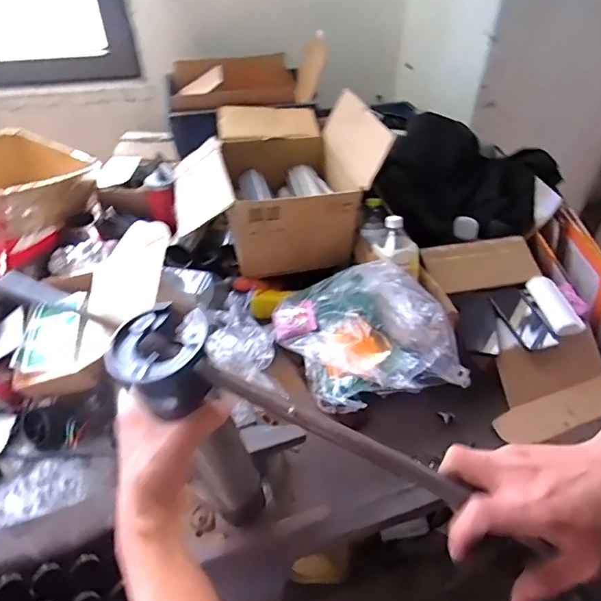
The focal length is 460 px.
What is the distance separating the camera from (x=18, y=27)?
4.731ft

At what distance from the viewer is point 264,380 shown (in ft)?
3.02

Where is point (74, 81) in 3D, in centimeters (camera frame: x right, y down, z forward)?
(-70.8, -70.3, 152.9)

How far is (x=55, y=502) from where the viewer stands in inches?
36.60

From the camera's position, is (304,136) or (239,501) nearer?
(239,501)

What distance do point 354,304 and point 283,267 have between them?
0.20m

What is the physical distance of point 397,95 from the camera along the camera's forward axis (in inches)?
75.71

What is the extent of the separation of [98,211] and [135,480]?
107.3 cm

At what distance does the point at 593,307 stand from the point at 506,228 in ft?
0.90

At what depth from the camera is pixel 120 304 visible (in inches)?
39.44

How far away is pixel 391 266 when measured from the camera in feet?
2.94

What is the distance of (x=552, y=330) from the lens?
954mm

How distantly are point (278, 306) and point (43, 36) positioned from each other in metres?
1.18

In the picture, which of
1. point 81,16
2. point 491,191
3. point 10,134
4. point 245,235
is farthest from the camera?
point 81,16

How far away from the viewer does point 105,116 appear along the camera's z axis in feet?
5.16

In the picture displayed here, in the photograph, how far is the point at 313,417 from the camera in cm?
37.8

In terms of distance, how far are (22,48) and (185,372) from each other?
154.8 centimetres

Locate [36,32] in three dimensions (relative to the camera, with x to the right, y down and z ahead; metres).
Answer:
(-0.788, -0.814, 1.457)

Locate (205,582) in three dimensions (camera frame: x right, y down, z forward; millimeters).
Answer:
(-69, 211, 371)

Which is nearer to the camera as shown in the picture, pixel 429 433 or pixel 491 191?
pixel 429 433

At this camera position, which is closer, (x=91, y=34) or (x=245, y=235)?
(x=245, y=235)

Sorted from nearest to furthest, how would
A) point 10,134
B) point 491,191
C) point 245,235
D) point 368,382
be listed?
point 368,382, point 245,235, point 491,191, point 10,134

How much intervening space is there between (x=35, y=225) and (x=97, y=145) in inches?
24.72
